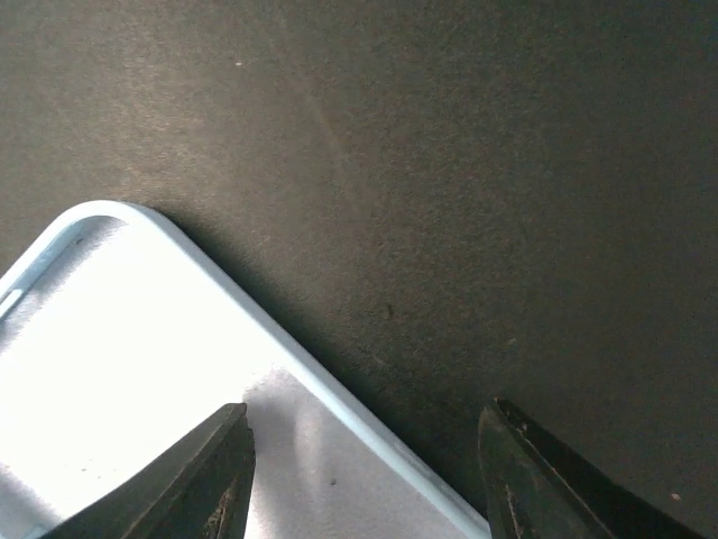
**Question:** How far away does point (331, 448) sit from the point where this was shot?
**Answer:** 0.100 m

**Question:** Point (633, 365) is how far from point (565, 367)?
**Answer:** 0.015 m

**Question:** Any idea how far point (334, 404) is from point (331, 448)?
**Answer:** 0.014 m

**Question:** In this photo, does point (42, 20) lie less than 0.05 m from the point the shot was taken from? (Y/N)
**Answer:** N

